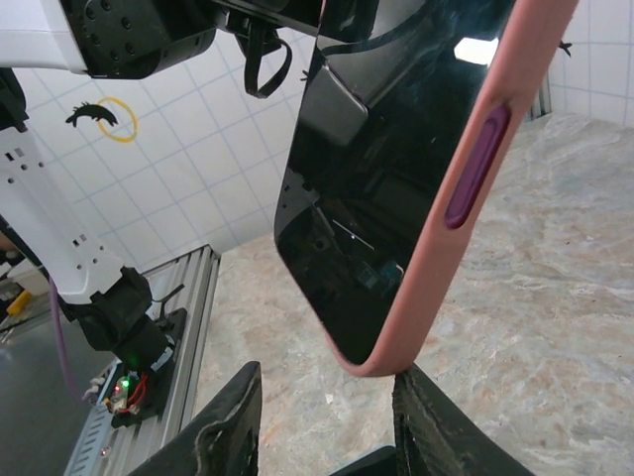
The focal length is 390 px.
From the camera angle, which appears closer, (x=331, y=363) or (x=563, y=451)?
(x=563, y=451)

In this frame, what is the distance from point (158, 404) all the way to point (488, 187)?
51.0 centimetres

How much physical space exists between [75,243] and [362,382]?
0.346 metres

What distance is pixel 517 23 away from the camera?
54mm

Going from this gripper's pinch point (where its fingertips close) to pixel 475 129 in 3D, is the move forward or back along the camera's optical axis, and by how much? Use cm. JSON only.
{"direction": "back", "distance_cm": 3.5}

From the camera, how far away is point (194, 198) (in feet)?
2.535

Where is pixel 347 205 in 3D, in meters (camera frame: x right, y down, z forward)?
(0.006, -0.008, 0.093)

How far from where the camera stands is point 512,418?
305 millimetres

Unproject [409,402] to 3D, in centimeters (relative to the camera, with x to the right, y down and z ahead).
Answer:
(1.7, 3.2, 7.6)

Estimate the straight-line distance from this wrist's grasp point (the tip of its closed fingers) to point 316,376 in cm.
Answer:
34.4

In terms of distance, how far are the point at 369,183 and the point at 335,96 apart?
0.031 m

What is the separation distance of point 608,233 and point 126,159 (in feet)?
2.479

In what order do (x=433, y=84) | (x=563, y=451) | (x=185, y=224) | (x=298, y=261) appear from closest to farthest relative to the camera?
1. (x=433, y=84)
2. (x=298, y=261)
3. (x=563, y=451)
4. (x=185, y=224)

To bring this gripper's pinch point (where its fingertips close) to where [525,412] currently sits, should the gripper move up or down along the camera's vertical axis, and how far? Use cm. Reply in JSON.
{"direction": "down", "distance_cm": 10.3}

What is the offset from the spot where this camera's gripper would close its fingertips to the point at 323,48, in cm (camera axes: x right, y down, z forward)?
(-0.1, -8.9, 1.6)

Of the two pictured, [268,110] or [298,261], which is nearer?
[298,261]

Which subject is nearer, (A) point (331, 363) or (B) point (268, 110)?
(A) point (331, 363)

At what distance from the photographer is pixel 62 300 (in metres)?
0.452

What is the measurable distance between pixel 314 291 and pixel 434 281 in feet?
0.133

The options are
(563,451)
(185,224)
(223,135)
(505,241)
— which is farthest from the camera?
(185,224)

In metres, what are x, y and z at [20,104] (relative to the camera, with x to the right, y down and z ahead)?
(-0.287, -0.128, 0.366)

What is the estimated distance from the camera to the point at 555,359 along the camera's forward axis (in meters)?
0.331

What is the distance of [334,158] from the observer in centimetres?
10.1

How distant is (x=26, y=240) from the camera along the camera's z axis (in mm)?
400

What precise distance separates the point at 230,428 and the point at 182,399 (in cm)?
46.1

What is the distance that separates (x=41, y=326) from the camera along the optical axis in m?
0.826

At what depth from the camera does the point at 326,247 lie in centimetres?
10.1
